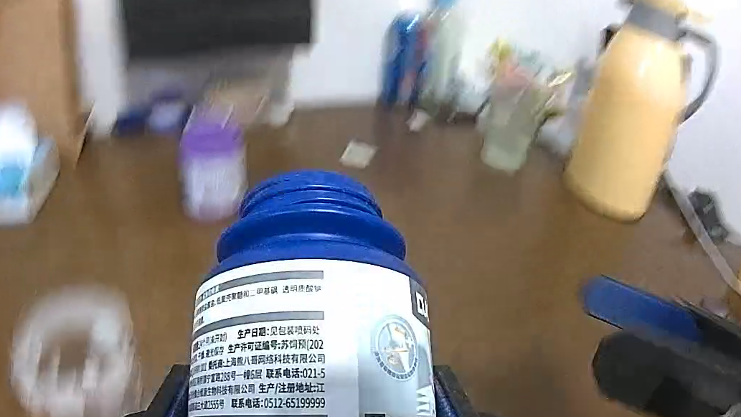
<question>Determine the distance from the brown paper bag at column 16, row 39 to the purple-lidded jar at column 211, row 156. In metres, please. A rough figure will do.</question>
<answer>Close to 0.36 metres.</answer>
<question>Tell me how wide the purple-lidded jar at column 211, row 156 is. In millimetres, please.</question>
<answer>My estimate is 65 millimetres.</answer>
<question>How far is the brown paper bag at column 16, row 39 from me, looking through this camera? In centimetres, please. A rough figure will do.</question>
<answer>Roughly 44 centimetres.</answer>
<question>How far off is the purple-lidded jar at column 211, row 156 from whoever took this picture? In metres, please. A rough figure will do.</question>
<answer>The purple-lidded jar at column 211, row 156 sits about 0.40 metres away.</answer>
